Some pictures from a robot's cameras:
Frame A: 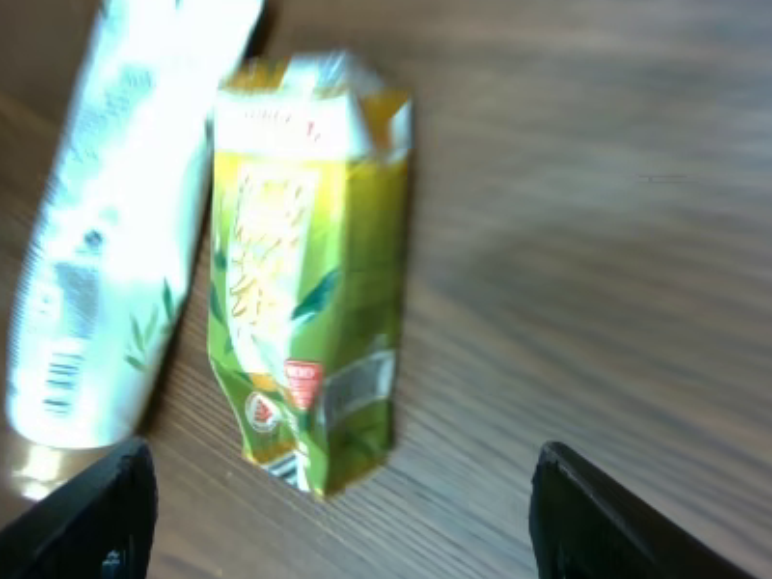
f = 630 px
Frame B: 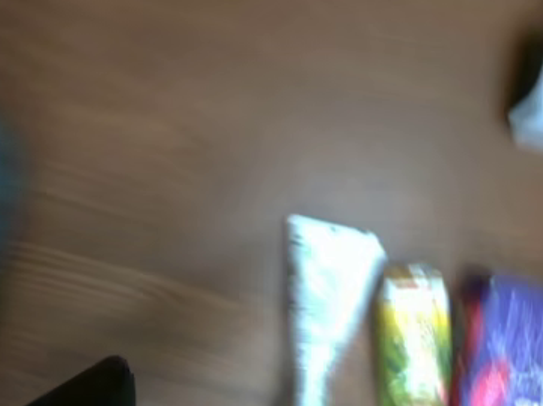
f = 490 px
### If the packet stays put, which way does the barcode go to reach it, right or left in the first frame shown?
Right.

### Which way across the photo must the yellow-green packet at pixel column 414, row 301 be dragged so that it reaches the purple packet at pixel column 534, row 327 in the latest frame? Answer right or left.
Right.

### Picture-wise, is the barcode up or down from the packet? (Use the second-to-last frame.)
Down.

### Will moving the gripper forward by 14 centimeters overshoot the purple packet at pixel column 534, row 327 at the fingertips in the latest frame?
No.

